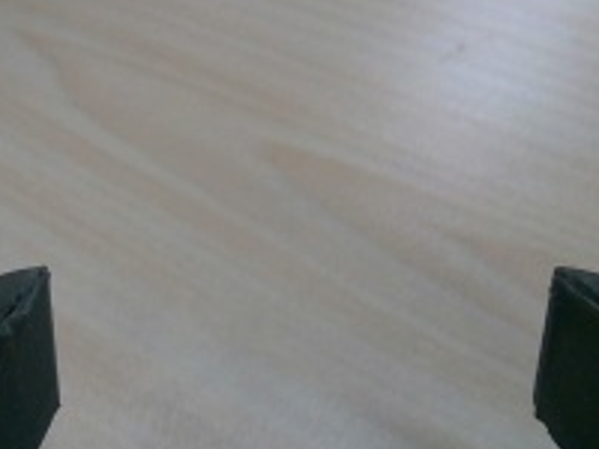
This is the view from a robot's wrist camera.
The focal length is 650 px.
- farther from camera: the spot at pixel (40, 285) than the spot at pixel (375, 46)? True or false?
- false
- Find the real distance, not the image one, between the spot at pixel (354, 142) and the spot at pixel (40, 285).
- approx. 112 mm
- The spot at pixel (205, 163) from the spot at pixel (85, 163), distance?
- approx. 32 mm
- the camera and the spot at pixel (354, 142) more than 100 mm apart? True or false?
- true
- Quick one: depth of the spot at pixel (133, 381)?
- approx. 135 mm
